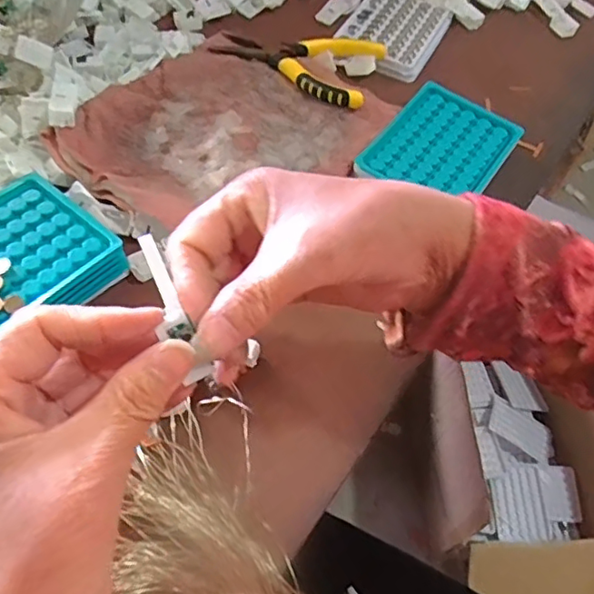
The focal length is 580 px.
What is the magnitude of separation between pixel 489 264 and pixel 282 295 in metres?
0.09

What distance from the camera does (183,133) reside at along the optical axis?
475mm

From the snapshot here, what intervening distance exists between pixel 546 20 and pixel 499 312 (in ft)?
1.67

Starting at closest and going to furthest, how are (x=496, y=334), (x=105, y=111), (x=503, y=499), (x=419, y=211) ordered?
(x=419, y=211) → (x=496, y=334) → (x=105, y=111) → (x=503, y=499)

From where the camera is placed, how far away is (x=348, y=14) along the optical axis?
0.60m

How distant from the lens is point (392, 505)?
1.06 meters

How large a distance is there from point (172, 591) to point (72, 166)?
302mm

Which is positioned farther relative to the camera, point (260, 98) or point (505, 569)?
point (505, 569)

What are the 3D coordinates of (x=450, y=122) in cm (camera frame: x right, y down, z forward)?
(13.1, -14.9, 49.4)

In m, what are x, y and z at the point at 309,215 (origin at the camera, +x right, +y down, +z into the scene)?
(0.005, -0.030, 0.216)

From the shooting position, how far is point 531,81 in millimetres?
556

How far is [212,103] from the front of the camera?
1.638ft

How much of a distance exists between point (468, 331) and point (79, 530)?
17.5 centimetres

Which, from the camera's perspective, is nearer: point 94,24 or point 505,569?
point 94,24

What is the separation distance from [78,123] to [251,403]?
25.6cm

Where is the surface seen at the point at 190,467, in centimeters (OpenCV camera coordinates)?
(-5.7, 9.1, 30.8)

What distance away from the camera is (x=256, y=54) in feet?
1.76

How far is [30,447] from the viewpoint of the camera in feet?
0.59

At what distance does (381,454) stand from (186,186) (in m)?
0.81

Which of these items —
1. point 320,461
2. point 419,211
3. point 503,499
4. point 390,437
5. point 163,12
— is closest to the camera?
point 419,211

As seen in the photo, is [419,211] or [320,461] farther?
[320,461]

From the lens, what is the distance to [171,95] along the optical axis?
0.49 meters

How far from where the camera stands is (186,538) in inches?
11.12
